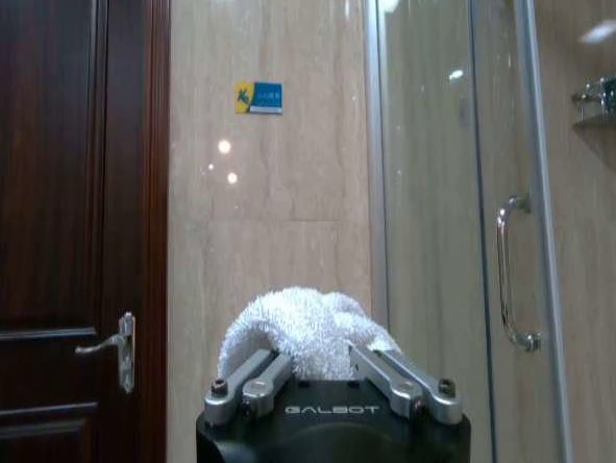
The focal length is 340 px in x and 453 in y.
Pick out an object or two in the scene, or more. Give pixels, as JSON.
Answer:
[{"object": "towel", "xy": [298, 331]}]

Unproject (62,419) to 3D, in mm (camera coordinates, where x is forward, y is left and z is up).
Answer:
(824, 607, -348)

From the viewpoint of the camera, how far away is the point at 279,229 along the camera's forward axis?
857mm

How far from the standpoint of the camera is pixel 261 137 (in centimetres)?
87.0

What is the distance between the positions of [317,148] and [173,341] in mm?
505

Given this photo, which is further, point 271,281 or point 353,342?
point 271,281

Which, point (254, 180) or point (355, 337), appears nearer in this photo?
point (355, 337)

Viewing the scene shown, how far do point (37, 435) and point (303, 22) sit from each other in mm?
1033

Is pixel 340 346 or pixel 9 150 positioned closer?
pixel 340 346

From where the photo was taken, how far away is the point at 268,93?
883 mm

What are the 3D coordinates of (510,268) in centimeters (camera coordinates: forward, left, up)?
(47.3, -28.2, -3.9)

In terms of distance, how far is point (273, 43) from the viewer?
2.944ft

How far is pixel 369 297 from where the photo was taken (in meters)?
0.879

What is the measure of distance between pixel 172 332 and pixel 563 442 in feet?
2.427

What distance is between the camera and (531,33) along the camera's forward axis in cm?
48.7

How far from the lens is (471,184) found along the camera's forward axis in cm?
55.8

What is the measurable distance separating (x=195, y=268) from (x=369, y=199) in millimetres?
458

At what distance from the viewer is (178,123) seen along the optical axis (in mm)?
838
